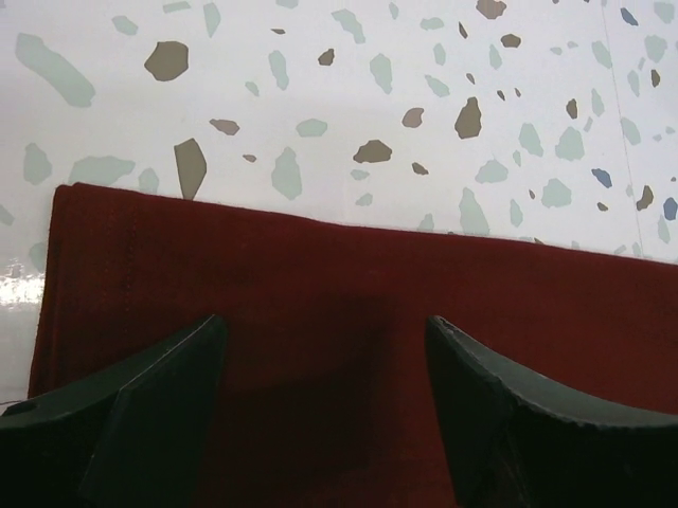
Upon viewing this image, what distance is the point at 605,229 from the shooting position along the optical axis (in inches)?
8.97

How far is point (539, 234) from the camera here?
21.2cm

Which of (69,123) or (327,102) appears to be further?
(327,102)

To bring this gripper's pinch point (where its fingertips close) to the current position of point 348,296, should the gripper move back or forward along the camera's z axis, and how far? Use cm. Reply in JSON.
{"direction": "forward", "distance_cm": 2.1}

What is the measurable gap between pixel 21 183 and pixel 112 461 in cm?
11.1

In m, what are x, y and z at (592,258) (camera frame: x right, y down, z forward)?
(0.131, 0.001, 0.217)

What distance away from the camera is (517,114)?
0.218m

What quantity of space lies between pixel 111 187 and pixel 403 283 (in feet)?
0.390

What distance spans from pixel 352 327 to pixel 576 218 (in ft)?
0.467

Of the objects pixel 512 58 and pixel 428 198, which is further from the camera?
pixel 512 58

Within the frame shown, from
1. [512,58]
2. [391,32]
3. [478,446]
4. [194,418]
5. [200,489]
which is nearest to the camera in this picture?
[478,446]

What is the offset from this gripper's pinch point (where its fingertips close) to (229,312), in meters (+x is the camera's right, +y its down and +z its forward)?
(-0.035, -0.004, 0.005)

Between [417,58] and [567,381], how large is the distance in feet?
0.574

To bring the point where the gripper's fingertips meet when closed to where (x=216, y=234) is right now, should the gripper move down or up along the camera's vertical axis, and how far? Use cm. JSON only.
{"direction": "up", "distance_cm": 3.3}

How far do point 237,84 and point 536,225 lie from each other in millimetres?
159

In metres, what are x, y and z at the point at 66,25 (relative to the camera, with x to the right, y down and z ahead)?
(-0.103, -0.085, 0.150)

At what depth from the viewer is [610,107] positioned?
0.244m

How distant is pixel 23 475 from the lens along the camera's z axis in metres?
0.055

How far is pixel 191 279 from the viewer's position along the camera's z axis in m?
0.150

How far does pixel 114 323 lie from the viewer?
14.0 centimetres

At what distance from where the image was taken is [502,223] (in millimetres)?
204

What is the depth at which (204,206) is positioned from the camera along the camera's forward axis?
15.6 cm

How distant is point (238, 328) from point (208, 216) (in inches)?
1.73

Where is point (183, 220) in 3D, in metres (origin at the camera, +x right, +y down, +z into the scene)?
(-0.060, -0.014, 0.153)

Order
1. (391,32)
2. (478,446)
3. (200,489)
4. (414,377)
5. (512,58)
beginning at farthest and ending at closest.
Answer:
1. (512,58)
2. (391,32)
3. (414,377)
4. (200,489)
5. (478,446)

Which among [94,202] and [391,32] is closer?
[94,202]

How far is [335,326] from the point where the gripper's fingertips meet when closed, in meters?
0.019
